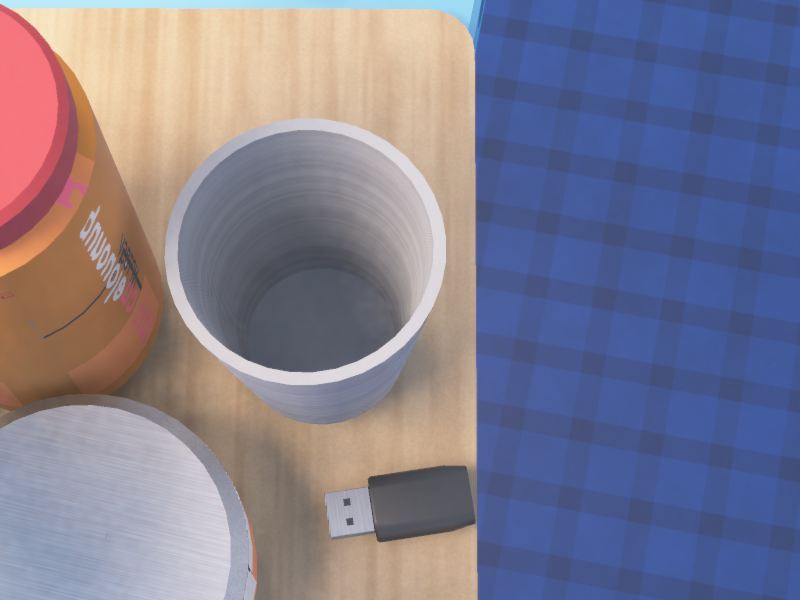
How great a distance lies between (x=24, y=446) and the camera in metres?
0.470

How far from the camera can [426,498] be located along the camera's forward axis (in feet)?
1.612

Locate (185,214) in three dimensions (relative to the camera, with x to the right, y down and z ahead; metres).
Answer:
(-0.051, -0.020, 0.441)

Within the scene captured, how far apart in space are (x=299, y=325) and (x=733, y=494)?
0.703 m

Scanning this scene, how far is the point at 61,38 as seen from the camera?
542 mm

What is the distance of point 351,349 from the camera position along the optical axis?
0.509m

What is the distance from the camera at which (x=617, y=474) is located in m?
1.169

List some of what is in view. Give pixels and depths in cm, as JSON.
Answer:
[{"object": "plug", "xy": [403, 505], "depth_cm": 49.1}]

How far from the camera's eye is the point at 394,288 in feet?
1.632

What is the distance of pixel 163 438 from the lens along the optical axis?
18.52 inches

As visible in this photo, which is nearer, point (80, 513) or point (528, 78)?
point (80, 513)

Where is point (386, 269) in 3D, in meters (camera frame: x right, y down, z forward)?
(-0.004, -0.008, 0.496)

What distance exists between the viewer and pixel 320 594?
494mm

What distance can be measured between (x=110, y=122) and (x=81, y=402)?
97mm

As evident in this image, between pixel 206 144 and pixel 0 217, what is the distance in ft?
0.516

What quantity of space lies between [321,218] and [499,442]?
2.299 feet

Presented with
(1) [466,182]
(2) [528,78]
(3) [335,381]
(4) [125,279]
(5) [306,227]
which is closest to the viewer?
(3) [335,381]

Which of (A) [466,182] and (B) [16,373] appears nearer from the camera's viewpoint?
(B) [16,373]
